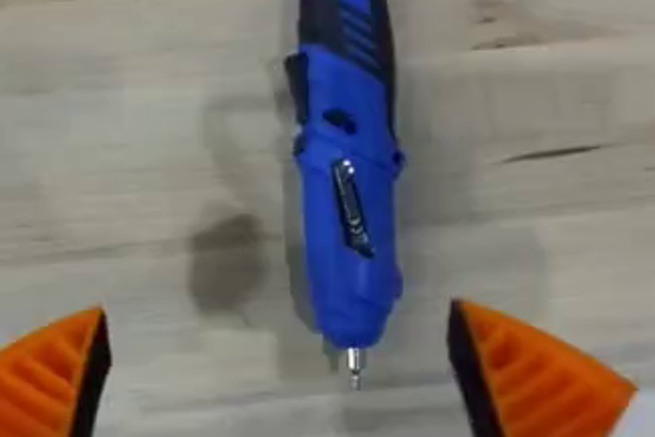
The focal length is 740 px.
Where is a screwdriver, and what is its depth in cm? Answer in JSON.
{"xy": [341, 146], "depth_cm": 35.6}
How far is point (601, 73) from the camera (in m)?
0.392
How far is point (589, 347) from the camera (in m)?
0.414
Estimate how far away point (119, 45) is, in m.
0.389
